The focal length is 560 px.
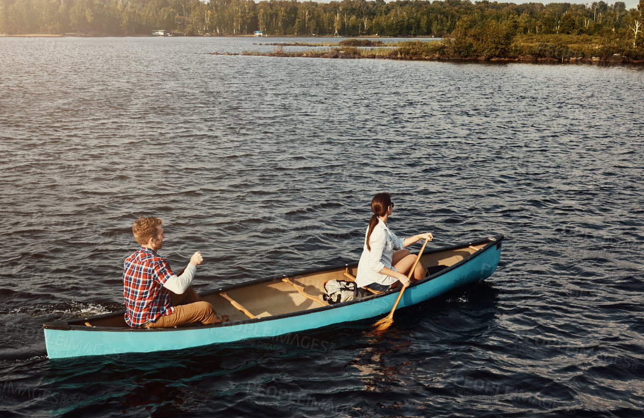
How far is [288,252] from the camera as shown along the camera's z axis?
1546 centimetres

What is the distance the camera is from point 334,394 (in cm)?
942

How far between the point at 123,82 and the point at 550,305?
176ft

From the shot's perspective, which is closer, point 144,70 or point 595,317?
point 595,317

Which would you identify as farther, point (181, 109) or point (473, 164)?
point (181, 109)

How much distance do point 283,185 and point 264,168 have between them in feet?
9.62

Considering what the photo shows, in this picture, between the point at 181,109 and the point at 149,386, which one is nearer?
the point at 149,386

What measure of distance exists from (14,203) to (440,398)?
15802mm

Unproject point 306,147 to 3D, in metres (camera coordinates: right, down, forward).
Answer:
(-0.86, -3.34, 30.36)

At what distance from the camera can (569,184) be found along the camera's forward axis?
23280 mm

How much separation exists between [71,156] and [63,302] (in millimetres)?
15397

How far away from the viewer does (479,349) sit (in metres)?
11.0

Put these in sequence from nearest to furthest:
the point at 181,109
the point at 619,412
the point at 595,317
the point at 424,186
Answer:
the point at 619,412 < the point at 595,317 < the point at 424,186 < the point at 181,109

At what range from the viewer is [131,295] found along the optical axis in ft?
31.3

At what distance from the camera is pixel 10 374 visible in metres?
9.42

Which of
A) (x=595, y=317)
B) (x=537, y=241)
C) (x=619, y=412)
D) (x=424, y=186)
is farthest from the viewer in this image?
(x=424, y=186)

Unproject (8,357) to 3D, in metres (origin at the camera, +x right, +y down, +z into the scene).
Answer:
(-5.70, 2.69, 9.88)

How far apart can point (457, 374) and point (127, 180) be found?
1635 cm

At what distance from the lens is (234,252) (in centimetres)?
1539

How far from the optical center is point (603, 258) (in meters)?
15.5

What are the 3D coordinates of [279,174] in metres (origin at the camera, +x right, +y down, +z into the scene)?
(-1.86, -1.48, 24.23)

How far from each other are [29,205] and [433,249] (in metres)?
13.5

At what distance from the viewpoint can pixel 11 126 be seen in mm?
31944
